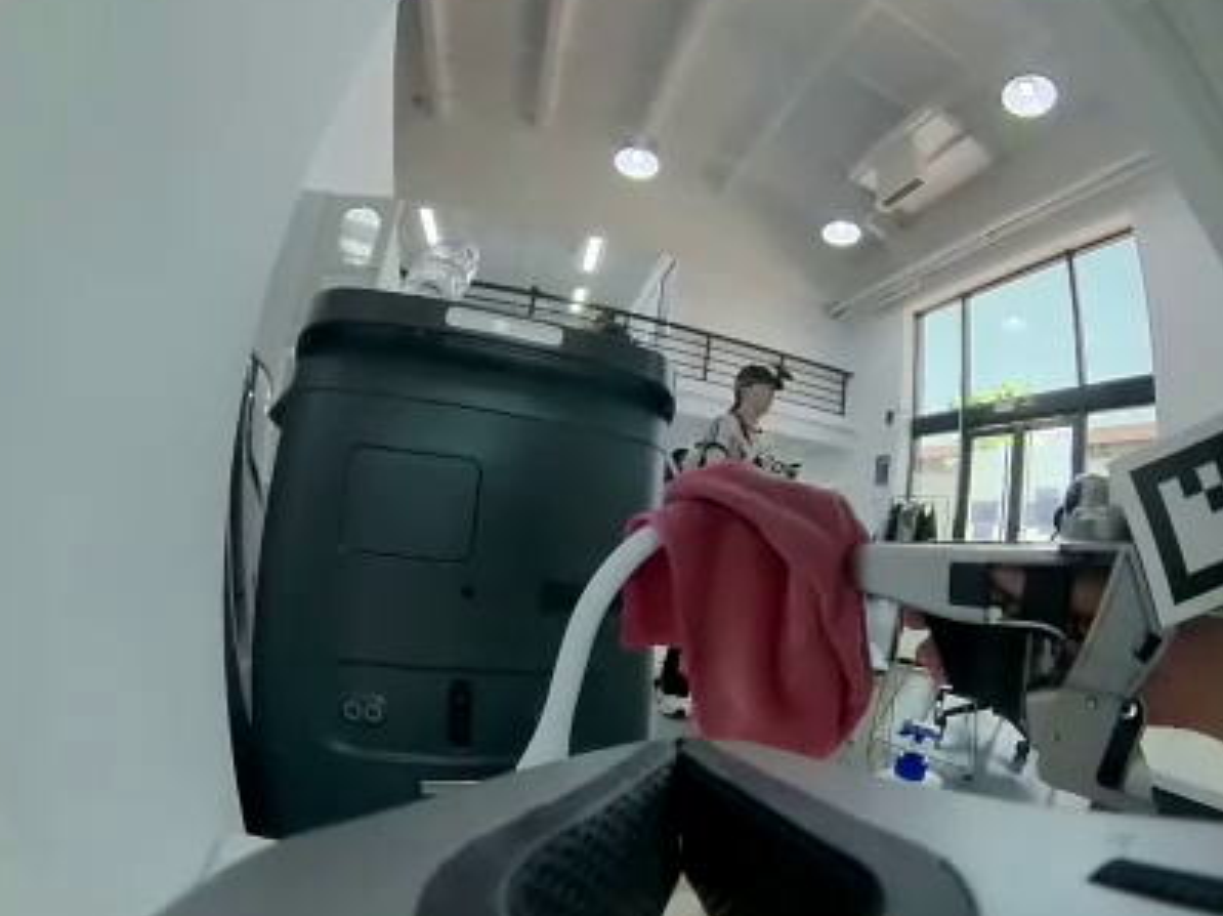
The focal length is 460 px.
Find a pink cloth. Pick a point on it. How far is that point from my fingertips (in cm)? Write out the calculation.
Where the fingertips would meet: at (697, 719), depth ≈ 11.0 cm
Pink cloth: at (751, 585), depth ≈ 23.7 cm
Ahead = object depth - fingertip depth = 23.7 - 11.0 = 12.7 cm
Right of the fingertips ≈ 3.6 cm
Down from the fingertips ≈ -1.2 cm
Total distance = sqrt(ahead^2 + right^2 + down^2) = sqrt(12.7^2 + 3.6^2 + (-1.2)^2) = 13.3 cm
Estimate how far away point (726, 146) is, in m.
4.512
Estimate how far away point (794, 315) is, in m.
5.904
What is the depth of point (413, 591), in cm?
48.7
